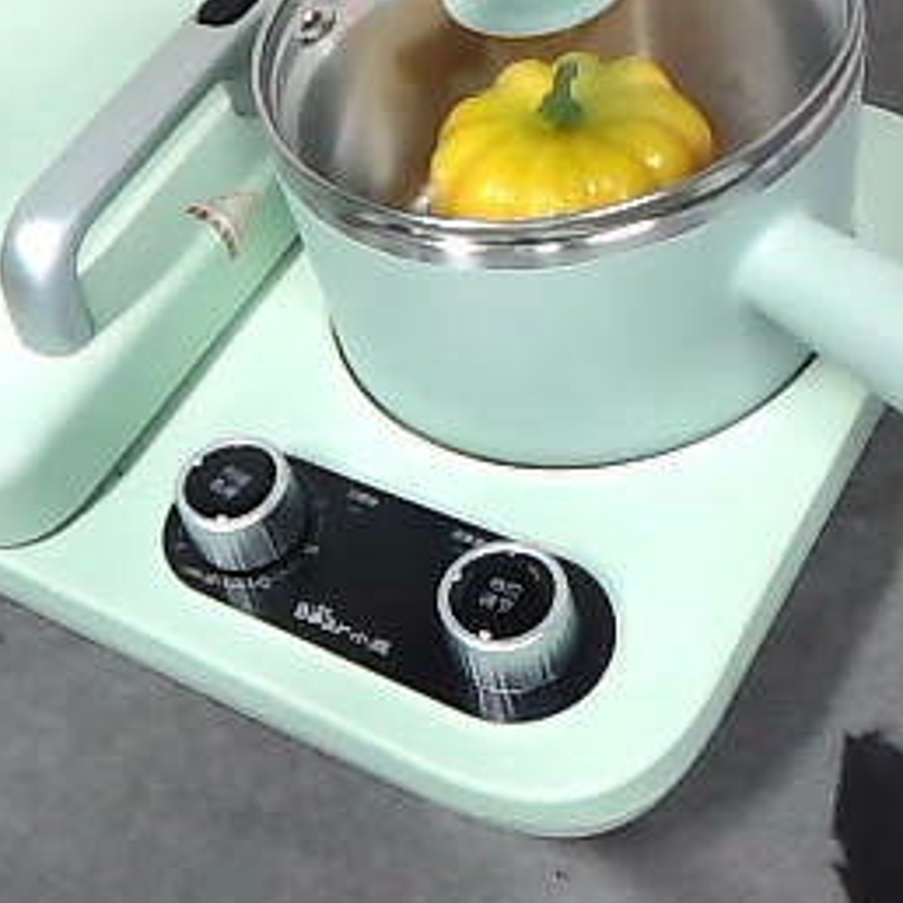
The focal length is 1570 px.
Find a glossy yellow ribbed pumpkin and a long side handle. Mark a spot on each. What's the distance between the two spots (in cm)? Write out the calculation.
Glossy yellow ribbed pumpkin: pixel (586, 131), depth ~ 43.6 cm
Long side handle: pixel (211, 43), depth ~ 47.5 cm
Difference across the image ~ 11.1 cm
Depth difference = 47.5 - 43.6 = 3.9 cm
Straight-line distance = sqrt(difference across the image**2 + depth difference**2) = sqrt(11.1**2 + 3.9**2) = 11.8 cm
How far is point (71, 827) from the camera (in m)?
0.459
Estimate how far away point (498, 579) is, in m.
0.394
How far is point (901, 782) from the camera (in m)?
0.111
